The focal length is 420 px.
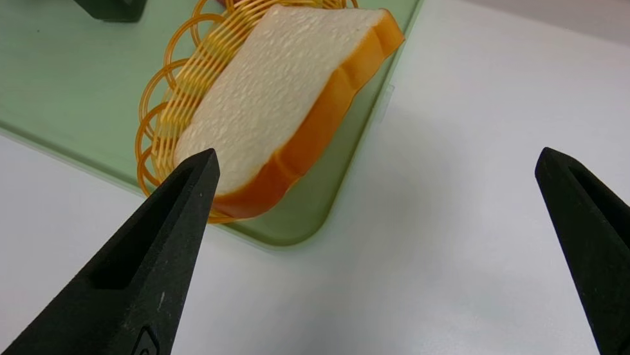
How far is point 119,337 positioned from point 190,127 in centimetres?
21.1

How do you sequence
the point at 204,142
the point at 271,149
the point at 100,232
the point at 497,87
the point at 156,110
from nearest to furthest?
the point at 271,149, the point at 204,142, the point at 156,110, the point at 497,87, the point at 100,232

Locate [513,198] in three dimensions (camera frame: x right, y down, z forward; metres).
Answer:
(0.130, 0.014, 0.266)

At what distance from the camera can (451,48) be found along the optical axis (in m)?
0.299

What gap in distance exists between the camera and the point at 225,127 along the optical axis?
0.240m

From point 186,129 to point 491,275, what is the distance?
213 mm

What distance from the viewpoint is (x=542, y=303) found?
0.812ft

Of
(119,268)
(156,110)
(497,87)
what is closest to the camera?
(119,268)

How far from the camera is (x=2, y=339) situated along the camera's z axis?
11.71 inches

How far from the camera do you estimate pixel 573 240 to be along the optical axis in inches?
3.58

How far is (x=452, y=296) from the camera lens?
25.7cm

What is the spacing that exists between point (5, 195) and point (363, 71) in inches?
11.34

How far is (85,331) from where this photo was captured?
65 millimetres

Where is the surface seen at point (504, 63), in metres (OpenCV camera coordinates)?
(0.136, -0.082, 0.290)

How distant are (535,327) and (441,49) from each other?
19.8cm

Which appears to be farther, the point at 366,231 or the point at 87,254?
the point at 87,254

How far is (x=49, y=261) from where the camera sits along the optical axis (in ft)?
1.006

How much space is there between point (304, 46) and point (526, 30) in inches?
6.81

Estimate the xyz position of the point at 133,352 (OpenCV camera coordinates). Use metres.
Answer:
(-0.030, 0.029, 0.070)

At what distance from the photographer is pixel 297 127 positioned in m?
0.204

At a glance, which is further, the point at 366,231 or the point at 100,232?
the point at 100,232

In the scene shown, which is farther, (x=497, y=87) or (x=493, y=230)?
(x=497, y=87)

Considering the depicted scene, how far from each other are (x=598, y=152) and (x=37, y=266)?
0.396 meters
